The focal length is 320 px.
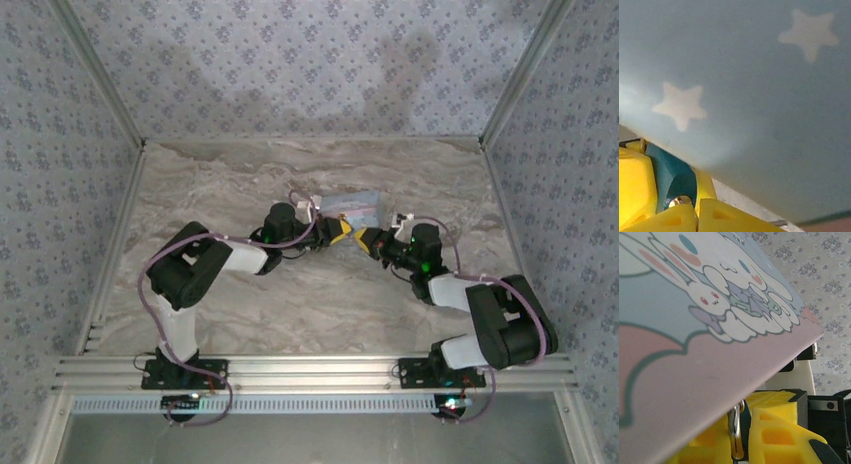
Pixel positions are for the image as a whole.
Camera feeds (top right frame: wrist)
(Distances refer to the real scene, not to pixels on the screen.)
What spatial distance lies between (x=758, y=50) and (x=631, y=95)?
0.02m

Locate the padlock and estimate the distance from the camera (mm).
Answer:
[671, 179], 101 mm

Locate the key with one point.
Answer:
[681,200]

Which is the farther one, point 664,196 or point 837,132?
point 664,196

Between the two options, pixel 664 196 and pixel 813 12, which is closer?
pixel 813 12

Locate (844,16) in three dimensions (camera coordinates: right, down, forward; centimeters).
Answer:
(1.4, -1.3, 4.4)

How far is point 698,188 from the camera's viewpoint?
120 millimetres

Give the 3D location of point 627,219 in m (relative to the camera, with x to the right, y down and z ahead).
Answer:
(-0.036, 0.035, 0.105)

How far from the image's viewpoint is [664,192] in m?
0.10

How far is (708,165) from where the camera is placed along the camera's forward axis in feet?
0.18

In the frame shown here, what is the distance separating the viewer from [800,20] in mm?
44

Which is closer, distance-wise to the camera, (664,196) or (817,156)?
(817,156)

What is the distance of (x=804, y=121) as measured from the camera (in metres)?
0.05

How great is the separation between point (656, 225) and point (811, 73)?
0.05 metres

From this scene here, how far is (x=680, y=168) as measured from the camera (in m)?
0.10

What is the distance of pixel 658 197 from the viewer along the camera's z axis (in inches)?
4.14

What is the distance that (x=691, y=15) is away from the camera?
4.5cm
